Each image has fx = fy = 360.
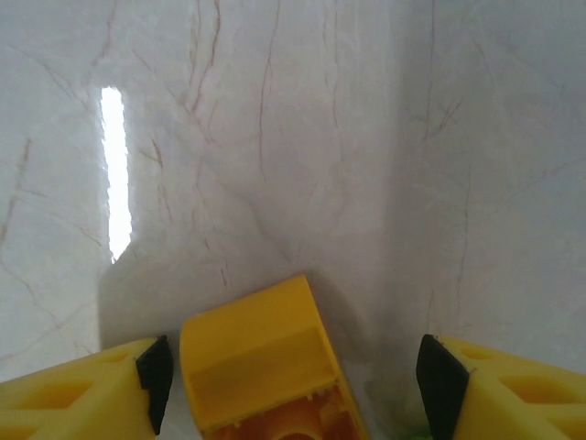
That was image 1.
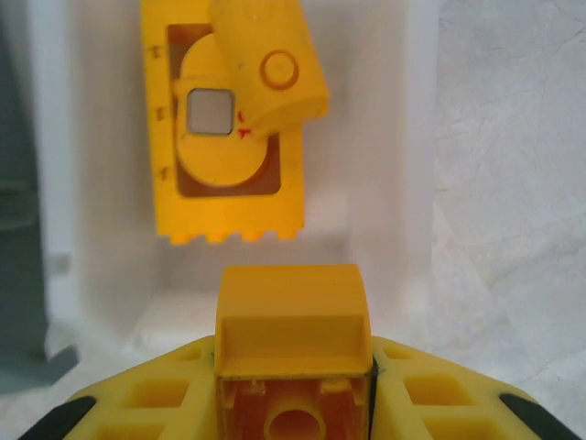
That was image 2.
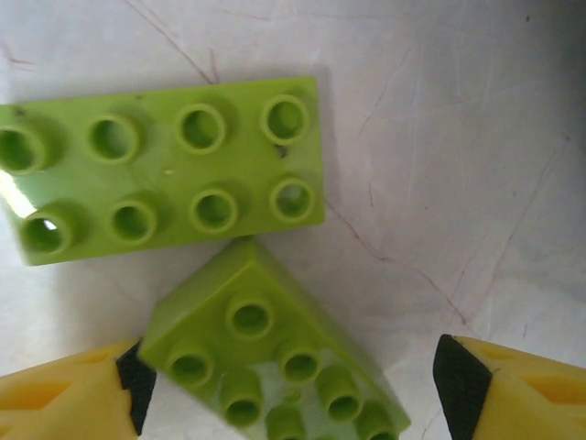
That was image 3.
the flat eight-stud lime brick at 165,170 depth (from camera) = 71 millimeters
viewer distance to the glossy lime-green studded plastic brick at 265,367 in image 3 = 78 millimeters
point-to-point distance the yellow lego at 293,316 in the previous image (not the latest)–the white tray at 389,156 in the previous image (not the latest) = 74 millimeters
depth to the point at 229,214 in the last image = 75 millimeters
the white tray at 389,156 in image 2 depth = 124 millimeters
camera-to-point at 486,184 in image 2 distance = 192 millimeters
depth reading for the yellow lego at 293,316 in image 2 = 73 millimeters
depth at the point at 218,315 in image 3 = 73 millimeters
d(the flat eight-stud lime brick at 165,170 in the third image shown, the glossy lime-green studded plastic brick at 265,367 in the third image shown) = 47 millimeters
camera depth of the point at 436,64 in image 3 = 83 millimeters
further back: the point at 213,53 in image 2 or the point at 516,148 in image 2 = the point at 516,148 in image 2
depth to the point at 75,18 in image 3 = 69 millimeters
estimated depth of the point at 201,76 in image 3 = 76 millimeters
